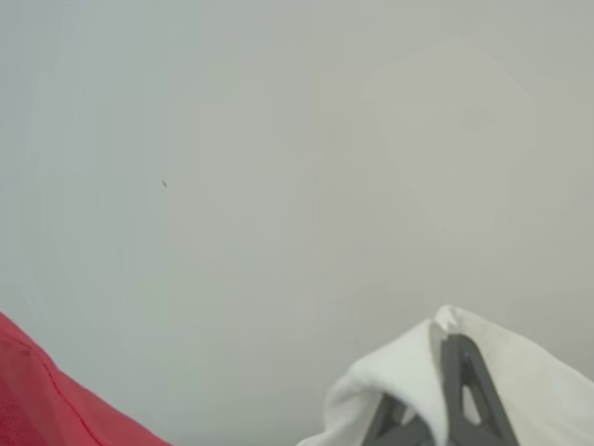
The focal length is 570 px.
Tell me the distance from the viewpoint to the surface at (168,60). No need to be exact.
=> 595 millimeters
Tell me: the surface at (75,79) or the surface at (91,323), which is nearer the camera?
=> The surface at (75,79)
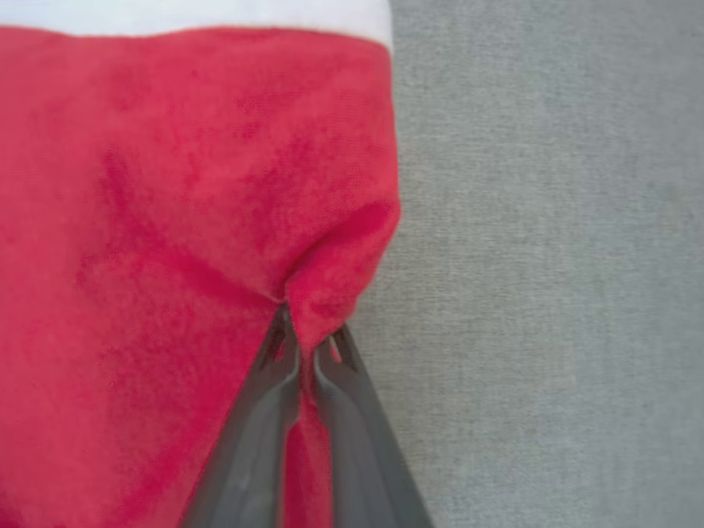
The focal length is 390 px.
Tell me the distance from the viewpoint to the surface at (451,469). No need to be exact.
=> 136 millimeters
Tell me: the surface at (680,432) or the surface at (588,22), which is nearer the camera?
=> The surface at (680,432)
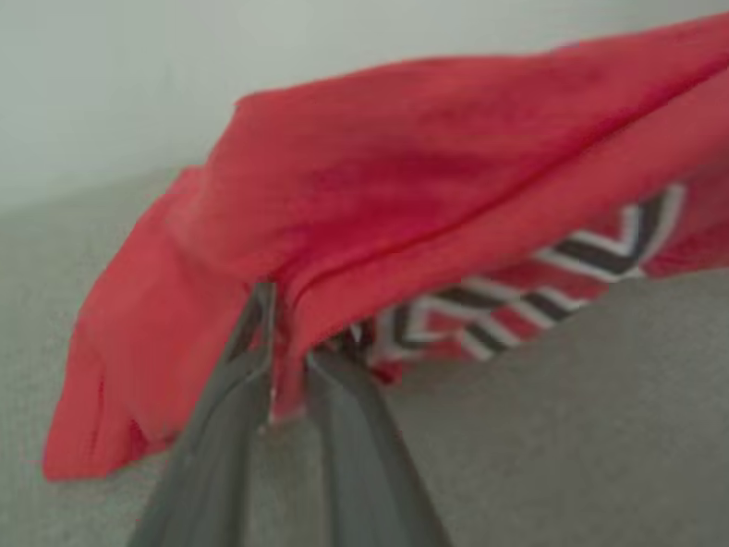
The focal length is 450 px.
Tell me the distance from the viewpoint to the surface at (104,69). No need to be exact.
=> 346 millimeters
Tell me: the surface at (46,152) or the surface at (155,148), which is nearer the camera?
=> The surface at (46,152)
